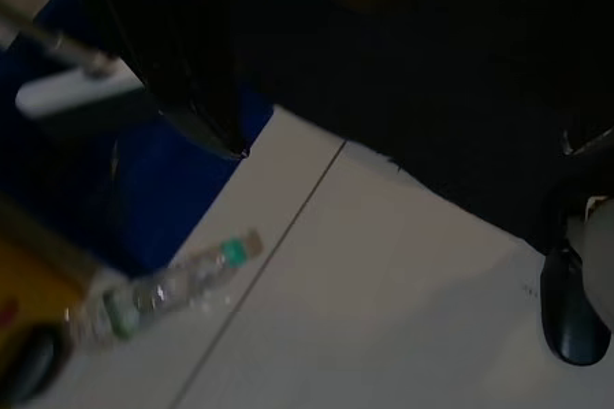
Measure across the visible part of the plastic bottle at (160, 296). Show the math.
True size ~ 20.8 cm
Endpoints: (70, 334), (248, 261)
Size in the image = sqrt((248 - 70)**2 + (334 - 261)**2) = 192 px
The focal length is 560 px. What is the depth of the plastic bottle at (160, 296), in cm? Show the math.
Depth = focal length * true size / size in the image = 560 * 20.8 / 192 = 60.7 cm
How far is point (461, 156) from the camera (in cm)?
65.7
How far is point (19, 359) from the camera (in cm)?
58.2
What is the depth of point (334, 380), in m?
0.613
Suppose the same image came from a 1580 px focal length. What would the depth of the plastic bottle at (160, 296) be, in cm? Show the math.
Depth = focal length * true size / size in the image = 1580 * 20.8 / 192 = 171.2 cm
